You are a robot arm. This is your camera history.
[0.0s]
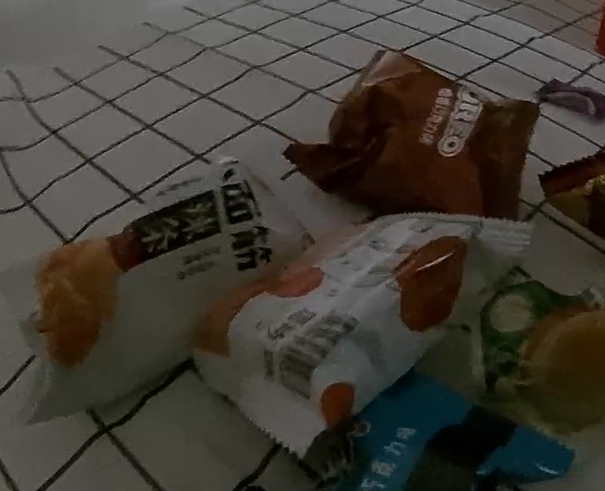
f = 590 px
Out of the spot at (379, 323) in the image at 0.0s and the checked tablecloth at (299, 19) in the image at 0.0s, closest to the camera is the spot at (379, 323) in the image at 0.0s.
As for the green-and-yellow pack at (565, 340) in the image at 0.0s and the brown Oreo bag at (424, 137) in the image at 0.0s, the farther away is the brown Oreo bag.
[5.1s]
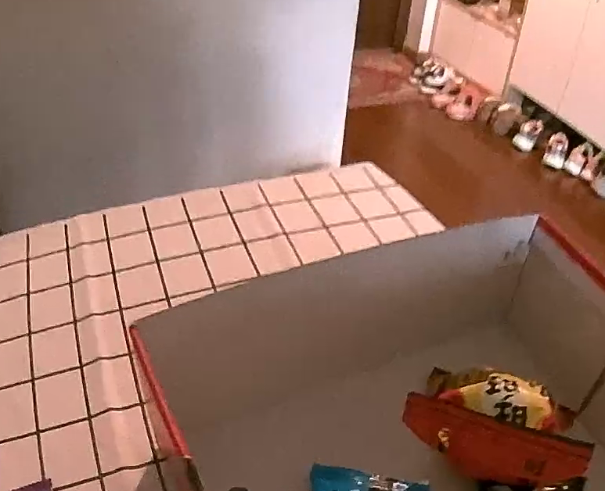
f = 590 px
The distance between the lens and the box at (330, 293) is 13.3 inches.
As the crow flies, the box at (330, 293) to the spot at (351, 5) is 39.4 inches.
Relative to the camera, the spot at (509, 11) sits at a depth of 93.5 inches.
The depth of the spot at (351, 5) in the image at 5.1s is 46.2 inches.
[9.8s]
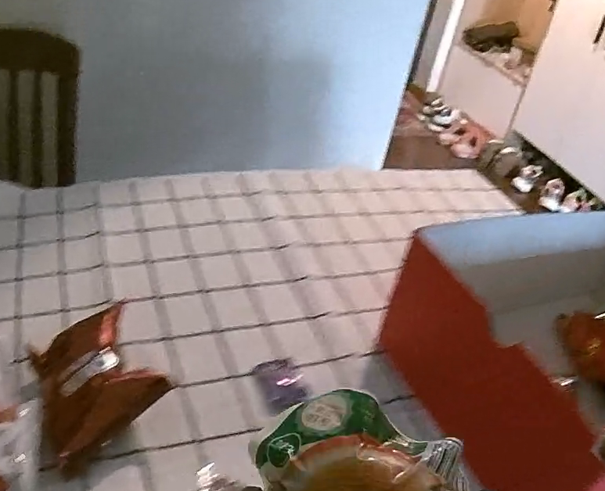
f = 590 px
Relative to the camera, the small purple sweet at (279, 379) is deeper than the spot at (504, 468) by 2.8 inches.
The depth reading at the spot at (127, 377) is 13.1 inches.
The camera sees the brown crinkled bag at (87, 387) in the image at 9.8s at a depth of 12.7 inches.
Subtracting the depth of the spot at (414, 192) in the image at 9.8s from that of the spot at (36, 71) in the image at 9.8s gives 11.0 inches.
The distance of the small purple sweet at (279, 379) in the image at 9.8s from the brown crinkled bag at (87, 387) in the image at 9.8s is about 5.4 inches.
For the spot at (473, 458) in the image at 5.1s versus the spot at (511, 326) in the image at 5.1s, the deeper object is the spot at (511, 326) in the image at 5.1s.
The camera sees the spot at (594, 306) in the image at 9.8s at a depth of 21.5 inches.
